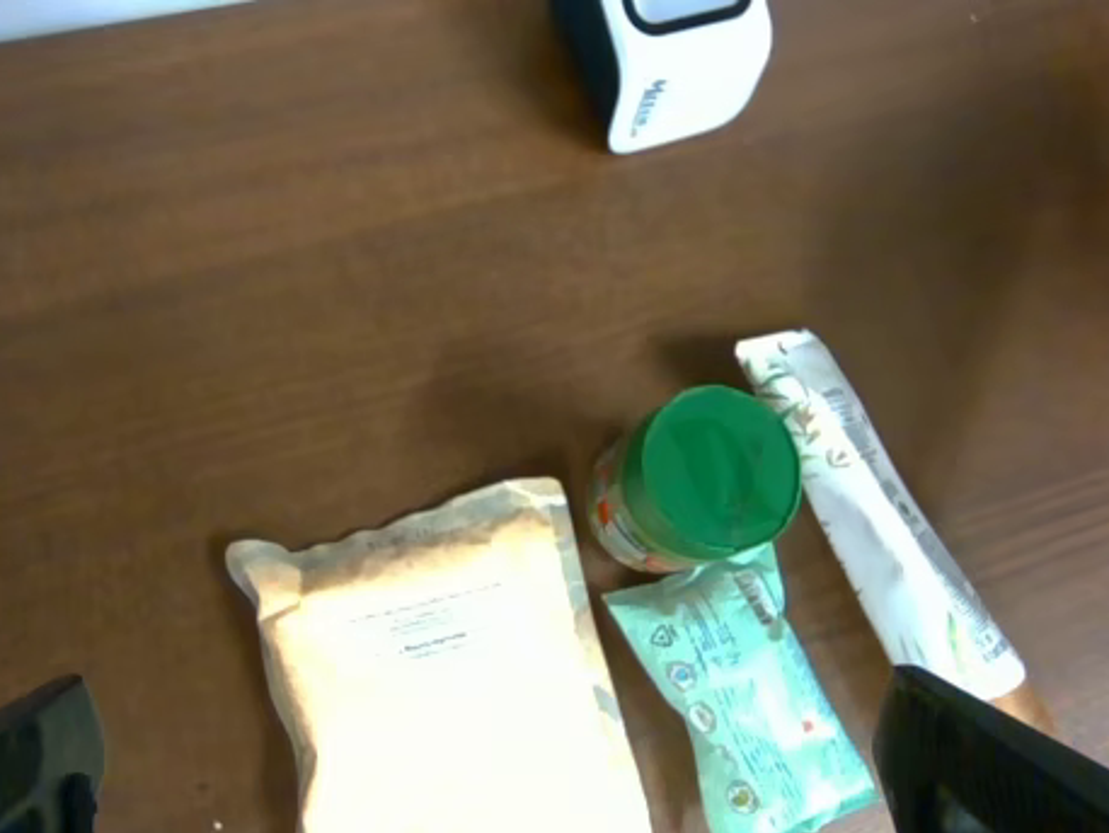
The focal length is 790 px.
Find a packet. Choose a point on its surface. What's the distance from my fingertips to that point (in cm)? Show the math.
Where the fingertips would meet: at (485, 715), depth ≈ 9.5 cm
Packet: at (434, 657), depth ≈ 32.5 cm
Ahead = object depth - fingertip depth = 32.5 - 9.5 = 23.0 cm
Right of the fingertips ≈ -2.3 cm
Down from the fingertips ≈ 5.7 cm
Distance = √(ahead² + right² + down²) = √(23.0² + (-2.3)² + 5.7²) = 23.8 cm
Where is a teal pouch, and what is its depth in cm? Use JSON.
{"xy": [785, 778], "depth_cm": 32.1}
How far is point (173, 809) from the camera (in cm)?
31.5
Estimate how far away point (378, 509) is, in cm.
36.0
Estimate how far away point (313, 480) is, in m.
0.359
